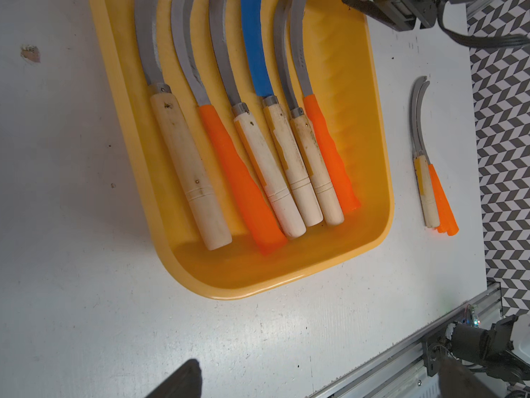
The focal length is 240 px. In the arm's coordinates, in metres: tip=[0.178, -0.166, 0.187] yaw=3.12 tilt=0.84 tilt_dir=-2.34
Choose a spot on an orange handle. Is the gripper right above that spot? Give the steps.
Orange handle: at (255, 211)
Where the gripper would land: (196, 298)
Error right in the picture ≈ 0.047 m
Error up in the picture ≈ 0.078 m
Picture right, in the arm's axes = (cos(yaw), sin(yaw)) = (cos(3.12), sin(3.12)) = (-1.000, 0.022)
Picture up, in the arm's axes = (-sin(yaw), cos(yaw)) = (-0.022, -1.000)
Move = error right × picture right + error up × picture up = 0.047 × (-1.000, 0.022) + 0.078 × (-0.022, -1.000) = (-0.049, -0.077) m
Target = tip + move = (0.178, -0.166) + (-0.049, -0.077) = (0.129, -0.243) m
Distance to move = √((-0.049)² + (-0.077)²) = 0.091 m
Lined up (within 0.02 m)? 0.091 ≥ 0.02, so no
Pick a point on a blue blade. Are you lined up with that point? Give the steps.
Blue blade: at (248, 18)
Where the gripper would land: (196, 298)
Error right in the picture ≈ 0.034 m
Error up in the picture ≈ 0.271 m
Picture right, in the arm's axes = (cos(yaw), sin(yaw)) = (cos(3.12), sin(3.12)) = (-1.000, 0.022)
Picture up, in the arm's axes = (-sin(yaw), cos(yaw)) = (-0.022, -1.000)
Move = error right × picture right + error up × picture up = 0.034 × (-1.000, 0.022) + 0.271 × (-0.022, -1.000) = (-0.040, -0.270) m
Target = tip + move = (0.178, -0.166) + (-0.040, -0.270) = (0.138, -0.436) m
Distance to move = √((-0.040)² + (-0.270)²) = 0.273 m
Lined up (within 0.02 m)? 0.273 ≥ 0.02, so no
